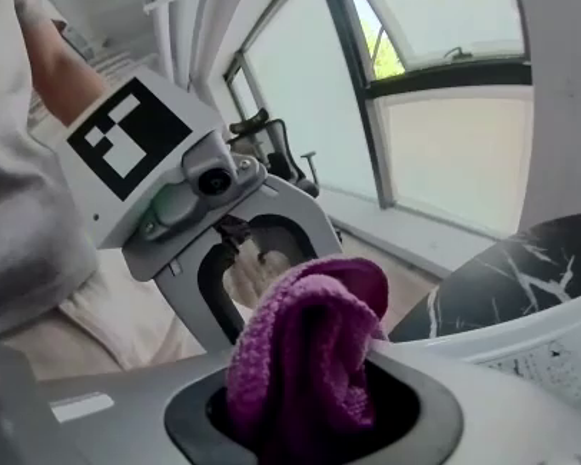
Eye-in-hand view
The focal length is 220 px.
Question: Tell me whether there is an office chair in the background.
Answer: Yes, there is.

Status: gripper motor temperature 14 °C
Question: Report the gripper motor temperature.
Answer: The gripper motor temperature is 14 °C.

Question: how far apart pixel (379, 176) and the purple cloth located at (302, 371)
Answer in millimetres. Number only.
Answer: 1486

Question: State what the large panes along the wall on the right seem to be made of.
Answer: They seem to be made of frosted glass.

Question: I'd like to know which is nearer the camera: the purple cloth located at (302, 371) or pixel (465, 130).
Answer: purple cloth located at (302, 371)

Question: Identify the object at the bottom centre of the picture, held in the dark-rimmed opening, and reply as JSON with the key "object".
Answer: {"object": "purple cloth"}

